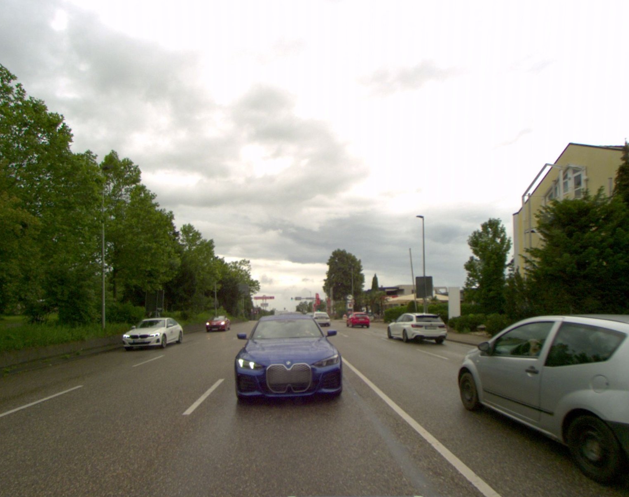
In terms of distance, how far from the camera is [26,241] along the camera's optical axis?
11328mm

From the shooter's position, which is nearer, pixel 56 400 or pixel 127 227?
pixel 56 400

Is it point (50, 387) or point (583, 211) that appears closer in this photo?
point (50, 387)

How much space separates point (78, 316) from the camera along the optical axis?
16054mm

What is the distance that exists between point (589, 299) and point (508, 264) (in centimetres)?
3251

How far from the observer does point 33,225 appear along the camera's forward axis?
10.4 meters

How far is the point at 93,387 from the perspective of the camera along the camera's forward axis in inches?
327

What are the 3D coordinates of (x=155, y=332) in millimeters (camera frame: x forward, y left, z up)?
(16720, 7475, -3920)

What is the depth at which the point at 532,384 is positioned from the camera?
399 cm

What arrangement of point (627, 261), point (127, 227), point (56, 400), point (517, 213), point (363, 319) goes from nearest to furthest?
point (56, 400) < point (627, 261) < point (127, 227) < point (363, 319) < point (517, 213)

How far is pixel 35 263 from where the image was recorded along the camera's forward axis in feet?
38.0

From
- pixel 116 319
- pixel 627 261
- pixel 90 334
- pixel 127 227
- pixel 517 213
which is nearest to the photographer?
pixel 627 261

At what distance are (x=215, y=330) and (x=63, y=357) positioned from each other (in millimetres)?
18231

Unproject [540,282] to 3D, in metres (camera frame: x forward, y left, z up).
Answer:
(16.04, -9.24, -1.53)

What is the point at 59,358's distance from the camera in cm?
1316

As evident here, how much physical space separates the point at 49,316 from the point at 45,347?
4174 millimetres

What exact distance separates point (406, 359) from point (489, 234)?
36726 mm

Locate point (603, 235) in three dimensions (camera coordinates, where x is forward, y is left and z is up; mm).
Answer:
(14692, -10502, 328)

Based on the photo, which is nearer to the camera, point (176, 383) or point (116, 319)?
point (176, 383)

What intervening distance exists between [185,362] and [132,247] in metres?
17.5

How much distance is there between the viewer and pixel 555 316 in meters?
14.9

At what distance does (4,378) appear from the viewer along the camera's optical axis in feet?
32.0

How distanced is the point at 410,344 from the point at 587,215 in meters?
8.30
